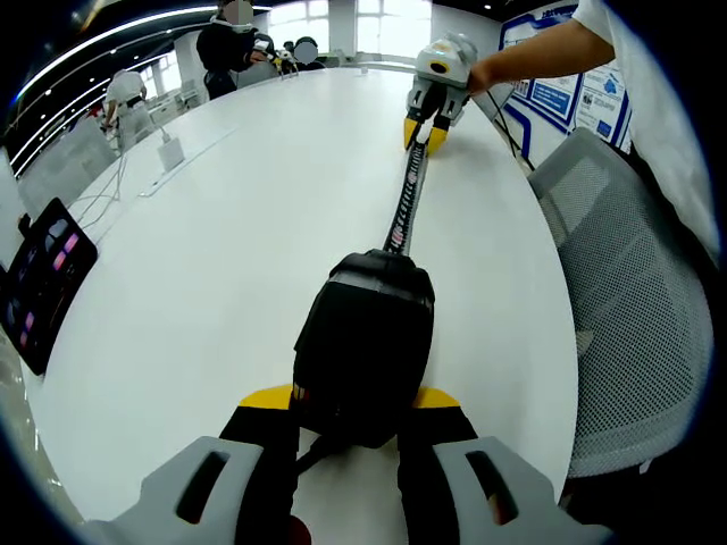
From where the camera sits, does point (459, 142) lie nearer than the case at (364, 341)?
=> no
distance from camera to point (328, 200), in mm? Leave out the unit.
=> 240
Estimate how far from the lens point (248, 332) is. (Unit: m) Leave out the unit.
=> 0.153
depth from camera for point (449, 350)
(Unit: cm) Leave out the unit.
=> 15.0
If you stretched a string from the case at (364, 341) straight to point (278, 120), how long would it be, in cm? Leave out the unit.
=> 52.4
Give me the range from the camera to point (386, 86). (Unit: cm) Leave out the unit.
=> 70.3
